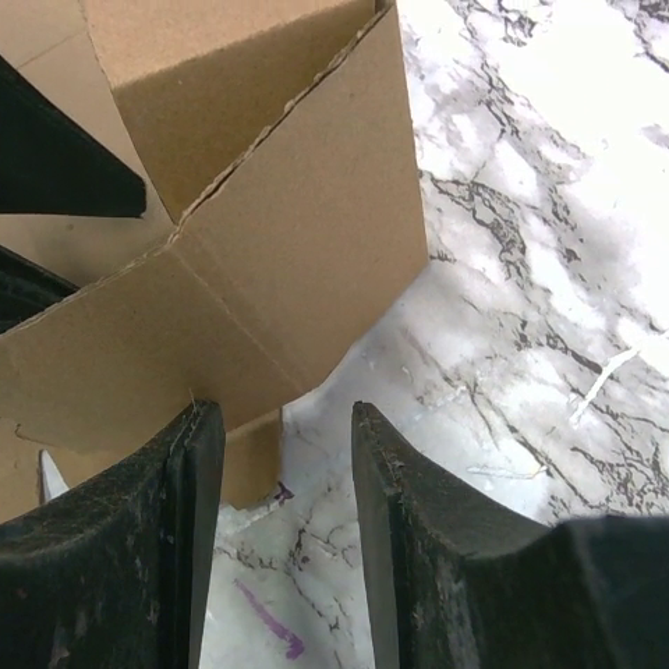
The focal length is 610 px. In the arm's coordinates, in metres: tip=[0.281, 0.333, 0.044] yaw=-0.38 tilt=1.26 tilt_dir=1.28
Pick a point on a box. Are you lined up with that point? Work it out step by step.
Box: at (239, 285)
Going straight down, the gripper lands at: (316, 439)
Gap right in the picture: about 0.006 m, ignoring height (the point only appears left of the landing spot because of the viewpoint)
Gap up in the picture: about 0.013 m
Picture right, in the arm's axes = (cos(yaw), sin(yaw)) = (cos(-0.38), sin(-0.38)) = (0.929, -0.371)
Picture up, in the arm's axes = (-sin(yaw), cos(yaw)) = (0.371, 0.929)
Move = gap right * picture right + gap up * picture up = 0.006 * (0.929, -0.371) + 0.013 * (0.371, 0.929) = (0.010, 0.010) m
Target = tip + move = (0.281, 0.333) + (0.010, 0.010) = (0.291, 0.343) m
Length of the move = sqrt(0.010^2 + 0.010^2) = 0.014 m
Lined up (within 0.02 m)? 0.014 < 0.02, so yes
